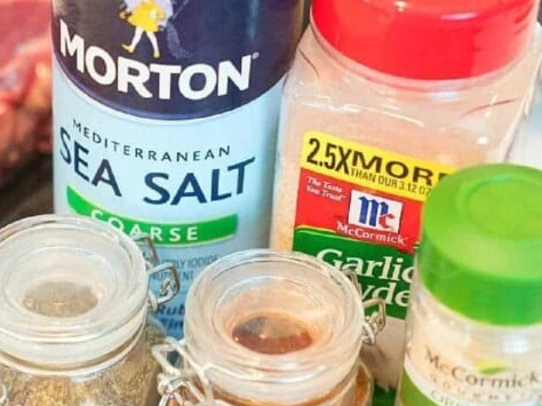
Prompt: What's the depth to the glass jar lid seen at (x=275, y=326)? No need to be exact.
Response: Approx. 57 cm.

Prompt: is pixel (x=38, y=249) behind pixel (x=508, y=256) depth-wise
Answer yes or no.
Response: Yes.

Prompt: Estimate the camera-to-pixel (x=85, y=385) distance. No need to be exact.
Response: Approx. 57 cm.

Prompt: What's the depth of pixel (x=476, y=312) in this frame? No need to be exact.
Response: Approx. 52 cm.

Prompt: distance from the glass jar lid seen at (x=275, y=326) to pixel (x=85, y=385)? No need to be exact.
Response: Approx. 6 cm.

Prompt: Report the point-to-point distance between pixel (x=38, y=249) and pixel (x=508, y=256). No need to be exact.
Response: Approx. 15 cm.

